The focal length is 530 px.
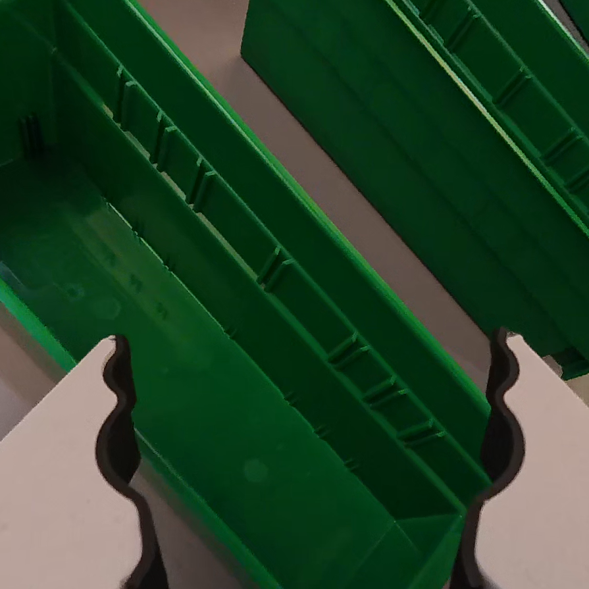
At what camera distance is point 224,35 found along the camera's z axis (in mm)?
370

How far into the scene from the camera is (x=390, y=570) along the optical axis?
223mm

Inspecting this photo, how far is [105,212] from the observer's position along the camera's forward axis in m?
0.28

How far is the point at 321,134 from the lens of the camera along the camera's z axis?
0.35 m

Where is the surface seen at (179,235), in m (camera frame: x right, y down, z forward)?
(-0.052, -0.024, 0.254)

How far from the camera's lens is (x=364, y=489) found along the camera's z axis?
25.8 cm

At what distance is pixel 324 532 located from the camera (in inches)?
9.55

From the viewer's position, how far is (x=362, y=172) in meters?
0.34

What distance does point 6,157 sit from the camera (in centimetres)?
27.0

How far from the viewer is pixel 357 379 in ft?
0.74
